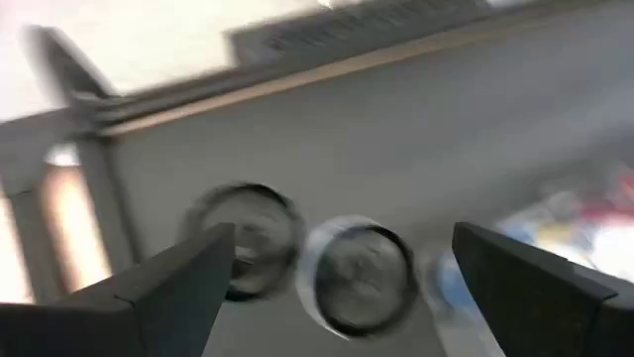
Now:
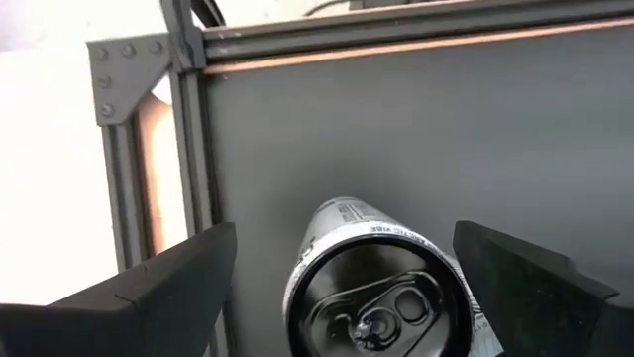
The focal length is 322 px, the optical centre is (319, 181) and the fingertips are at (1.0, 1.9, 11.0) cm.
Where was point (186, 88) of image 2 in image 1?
[86, 151]
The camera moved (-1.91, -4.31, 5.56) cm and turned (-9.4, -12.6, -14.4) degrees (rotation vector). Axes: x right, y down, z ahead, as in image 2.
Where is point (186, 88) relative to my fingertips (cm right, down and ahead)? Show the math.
Match in image 1: (86, 151)
Lens distortion: small
Without the rotation = (86, 151) rotated by (9.4, 12.6, 14.4) degrees = (192, 59)
Parallax in y = 59 − 88 = -29 px
Pixels from centre = 59 − 181 = -122 px
Depth = (focal length × move down − pixels from centre × move ahead) ÷ parallax = (322 × (-4.31) − (-122) × 5.56) ÷ (-29) = (-1387.82 − (-678.32)) ÷ (-29) = -709.5 ÷ (-29) = 24.5 cm
Right of the camera = (x − centre x) × depth ÷ focal length = (186 − 319) × 24.5 ÷ 322 = -10.1 cm
Down from the camera = (y − centre y) × depth ÷ focal length = (88 − 181) × 24.5 ÷ 322 = -7.1 cm
Offset = (right, down, depth) − fingertips = (-10.1, -7.1, 24.5) − (1.0, 1.9, 11.0) = (-11.1, -9.0, 13.5) cm
Between the fingers? no
